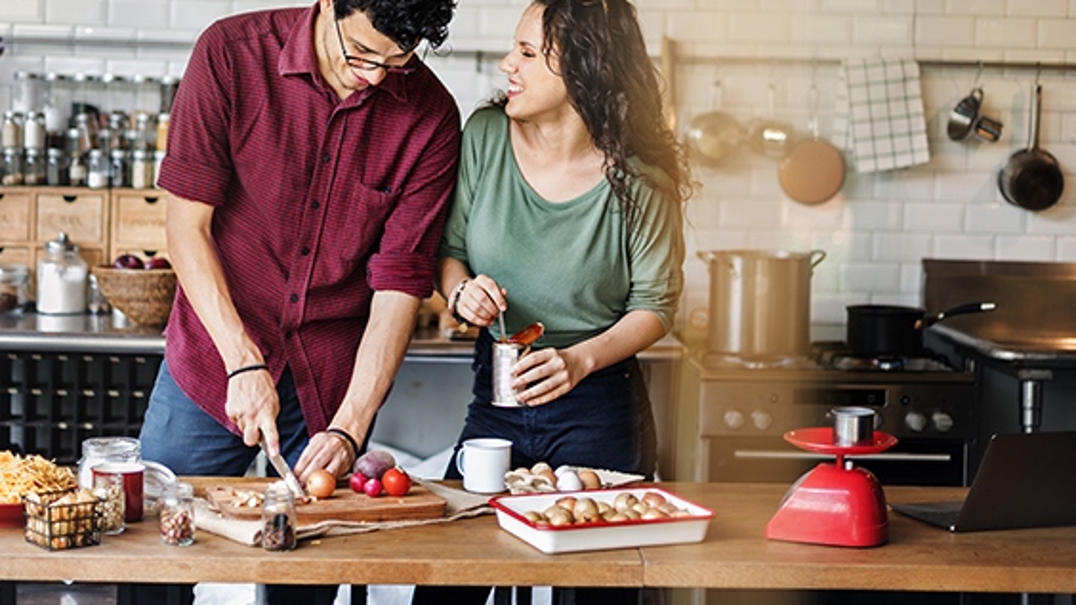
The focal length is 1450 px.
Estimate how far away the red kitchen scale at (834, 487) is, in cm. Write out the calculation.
Opposite edges: (764, 528), (888, 528)
True span ≈ 19.0 cm
Apparent span = 888 - 764 = 124 px
Distance = focal length × true span / apparent span = 1450 × 19.0 / 124 = 222.2 cm
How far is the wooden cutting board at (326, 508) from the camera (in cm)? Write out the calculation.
Opposite edges: (207, 499), (447, 508)
True span ≈ 38.9 cm
Apparent span = √((447 - 207)² + (508 - 499)²) = 240 px
Distance = focal length × true span / apparent span = 1450 × 38.9 / 240 = 235.0 cm
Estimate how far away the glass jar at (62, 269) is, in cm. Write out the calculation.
Opposite edges: (63, 232), (61, 315)
True span ≈ 25.7 cm
Apparent span = √((63 - 61)² + (315 - 232)²) = 83 px
Distance = focal length × true span / apparent span = 1450 × 25.7 / 83 = 449.0 cm
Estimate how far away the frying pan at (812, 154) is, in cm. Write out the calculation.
Opposite edges: (815, 86), (807, 206)
True span ≈ 39.9 cm
Apparent span = √((815 - 807)² + (206 - 86)²) = 120 px
Distance = focal length × true span / apparent span = 1450 × 39.9 / 120 = 482.1 cm
